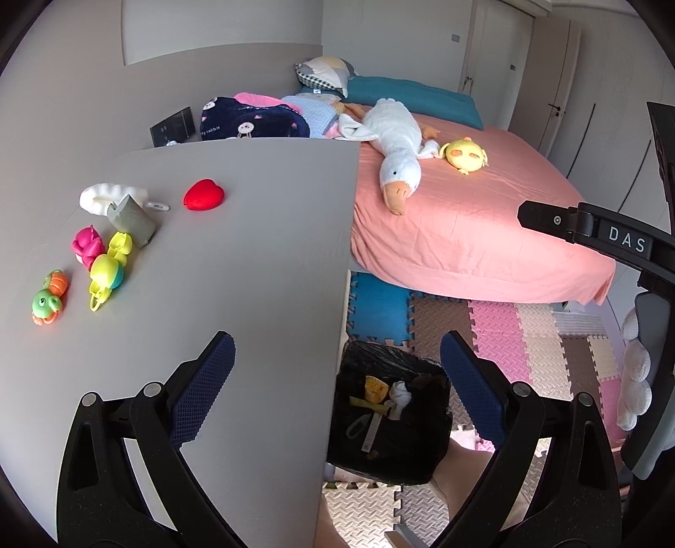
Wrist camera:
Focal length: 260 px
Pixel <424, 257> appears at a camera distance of 929 mm.
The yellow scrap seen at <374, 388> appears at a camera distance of 787 mm.
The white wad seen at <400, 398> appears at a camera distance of 767 mm.
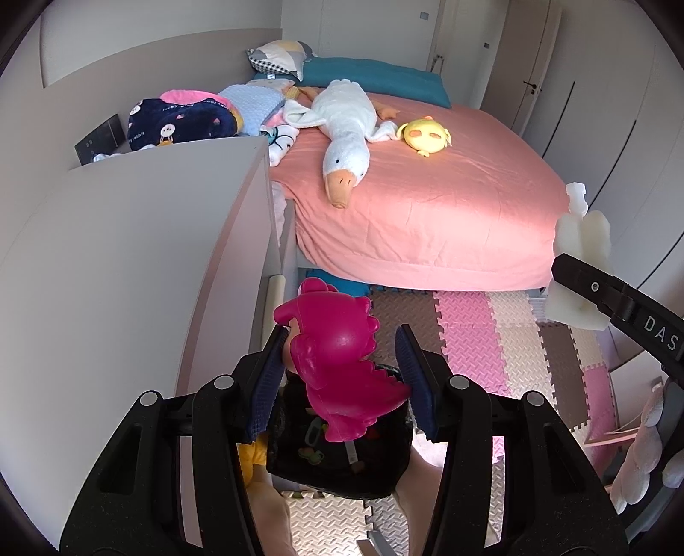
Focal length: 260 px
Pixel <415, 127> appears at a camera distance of 922 mm.
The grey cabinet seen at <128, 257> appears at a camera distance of 183 mm.
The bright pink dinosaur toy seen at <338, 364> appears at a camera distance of 91 mm.
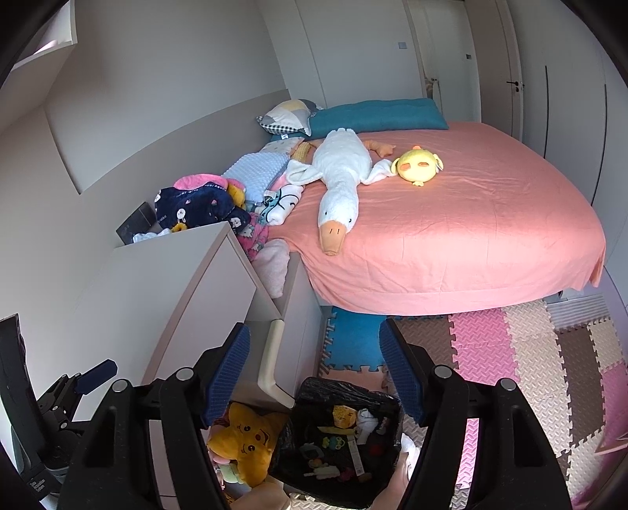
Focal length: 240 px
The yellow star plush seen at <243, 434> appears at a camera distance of 669 mm.
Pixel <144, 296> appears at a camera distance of 337 mm.
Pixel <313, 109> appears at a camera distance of 1757 mm.
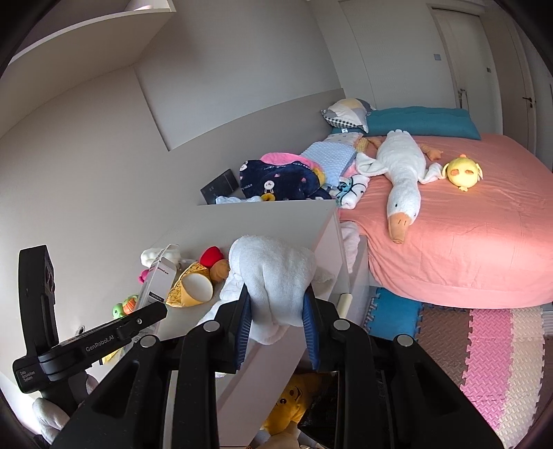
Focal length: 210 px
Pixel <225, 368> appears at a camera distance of 65 mm.
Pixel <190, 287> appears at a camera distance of 307 mm.
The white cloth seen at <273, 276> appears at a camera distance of 111 mm.
